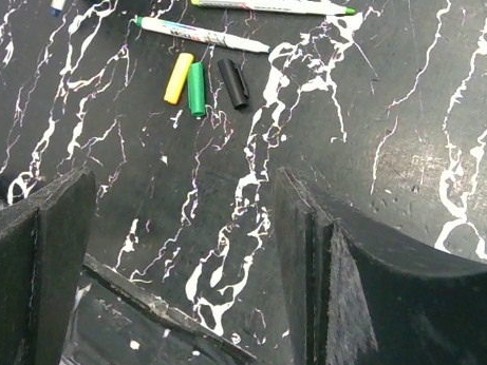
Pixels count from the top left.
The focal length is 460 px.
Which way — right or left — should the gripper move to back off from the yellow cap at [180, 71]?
right
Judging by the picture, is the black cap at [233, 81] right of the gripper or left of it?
right
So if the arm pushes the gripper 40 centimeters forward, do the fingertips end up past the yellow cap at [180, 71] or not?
yes
